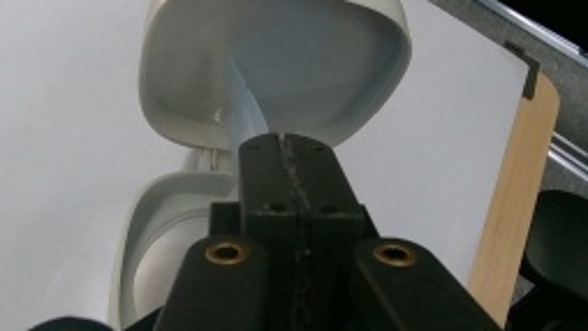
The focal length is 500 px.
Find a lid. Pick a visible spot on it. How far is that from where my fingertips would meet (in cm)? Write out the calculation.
Where the fingertips would meet: at (292, 199), depth ≈ 11.2 cm
Lid: at (274, 19), depth ≈ 13.3 cm
Ahead = object depth - fingertip depth = 13.3 - 11.2 = 2.1 cm
Right of the fingertips ≈ -0.3 cm
Down from the fingertips ≈ -4.7 cm
Distance = √(ahead² + right² + down²) = √(2.1² + (-0.3)² + (-4.7)²) = 5.2 cm
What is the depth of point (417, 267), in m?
0.076
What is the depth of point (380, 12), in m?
0.124
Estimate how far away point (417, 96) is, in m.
0.362
